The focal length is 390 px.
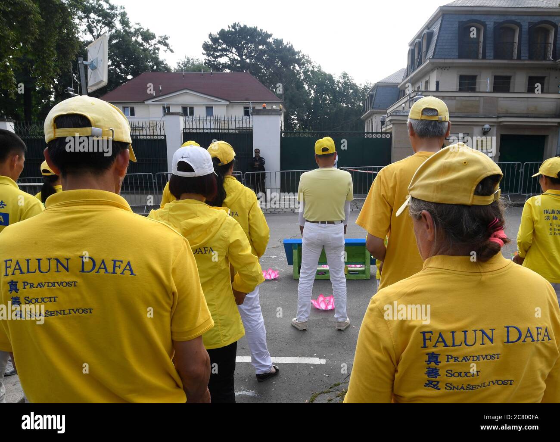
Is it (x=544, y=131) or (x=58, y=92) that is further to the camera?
(x=58, y=92)

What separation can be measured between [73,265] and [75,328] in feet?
0.75

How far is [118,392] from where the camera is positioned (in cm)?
146

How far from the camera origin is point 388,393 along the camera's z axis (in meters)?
1.35

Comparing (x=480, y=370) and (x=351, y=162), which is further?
(x=351, y=162)

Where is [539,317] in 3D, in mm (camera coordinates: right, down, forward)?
(877, 325, 1325)

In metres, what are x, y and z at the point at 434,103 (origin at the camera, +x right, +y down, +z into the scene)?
(1.14, -0.87, 2.90)

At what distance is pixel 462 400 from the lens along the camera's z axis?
1.30 meters

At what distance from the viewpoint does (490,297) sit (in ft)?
4.26

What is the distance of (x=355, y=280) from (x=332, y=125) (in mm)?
54817

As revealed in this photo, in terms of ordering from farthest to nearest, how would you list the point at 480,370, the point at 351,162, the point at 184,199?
the point at 351,162, the point at 184,199, the point at 480,370

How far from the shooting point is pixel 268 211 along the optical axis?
46.4 ft

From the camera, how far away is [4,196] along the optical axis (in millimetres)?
3100

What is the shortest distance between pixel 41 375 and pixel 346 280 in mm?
5728

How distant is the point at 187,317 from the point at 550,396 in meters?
1.38

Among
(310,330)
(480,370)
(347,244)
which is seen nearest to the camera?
(480,370)

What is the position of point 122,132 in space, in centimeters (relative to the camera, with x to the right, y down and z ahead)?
(-63, -36, 158)

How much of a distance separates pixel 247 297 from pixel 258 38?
6294 cm

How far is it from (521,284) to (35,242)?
1.71m

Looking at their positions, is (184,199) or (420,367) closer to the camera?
(420,367)

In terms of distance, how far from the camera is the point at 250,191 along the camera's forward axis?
3773mm

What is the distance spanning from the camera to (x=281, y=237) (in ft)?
33.1

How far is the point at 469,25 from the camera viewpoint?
2612 cm
